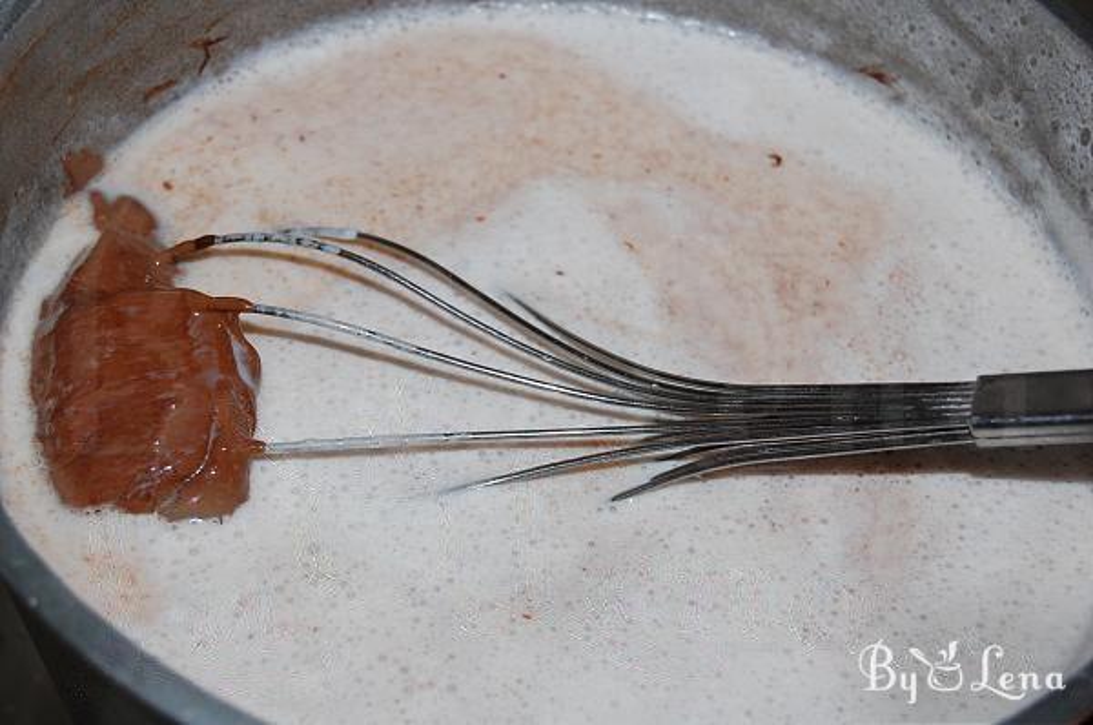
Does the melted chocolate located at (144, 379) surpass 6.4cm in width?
no

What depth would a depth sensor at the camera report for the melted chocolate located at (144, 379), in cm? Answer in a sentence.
I'd say 47.9cm.

